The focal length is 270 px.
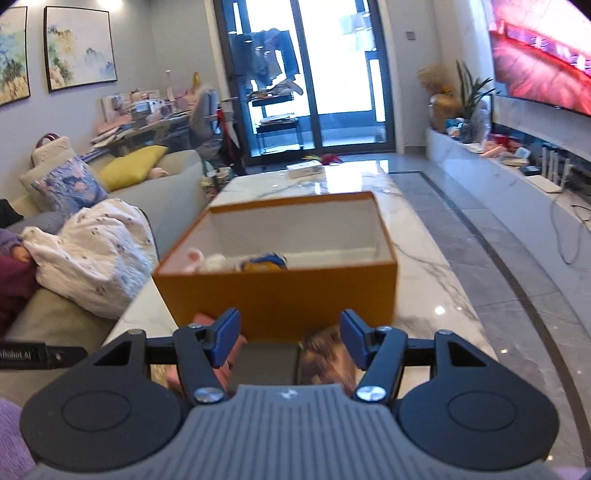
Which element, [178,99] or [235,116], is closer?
[178,99]

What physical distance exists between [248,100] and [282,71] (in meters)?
0.54

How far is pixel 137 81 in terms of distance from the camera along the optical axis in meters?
2.00

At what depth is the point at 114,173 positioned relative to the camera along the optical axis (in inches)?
54.73

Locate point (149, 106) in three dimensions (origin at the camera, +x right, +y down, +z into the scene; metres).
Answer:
(-1.250, -1.256, 1.958)

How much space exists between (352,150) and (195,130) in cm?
164.3

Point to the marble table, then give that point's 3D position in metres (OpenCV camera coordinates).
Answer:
[436, 292], at (0.218, 0.065, 0.376)

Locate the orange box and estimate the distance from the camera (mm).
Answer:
[281,295], 300 mm

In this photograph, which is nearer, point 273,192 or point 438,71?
point 273,192

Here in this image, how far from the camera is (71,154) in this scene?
117.5 cm

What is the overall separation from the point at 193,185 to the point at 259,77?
1.82m

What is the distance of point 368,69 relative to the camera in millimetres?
2359

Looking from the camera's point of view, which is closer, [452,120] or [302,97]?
[452,120]

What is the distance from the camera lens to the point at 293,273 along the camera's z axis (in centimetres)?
28.3

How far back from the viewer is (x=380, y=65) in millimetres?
2233

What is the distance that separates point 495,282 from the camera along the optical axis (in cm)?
86.5

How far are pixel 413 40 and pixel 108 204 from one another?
9.220ft

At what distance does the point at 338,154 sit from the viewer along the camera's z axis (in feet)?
9.09

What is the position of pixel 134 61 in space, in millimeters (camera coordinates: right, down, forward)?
(-1534, -1832, 1895)
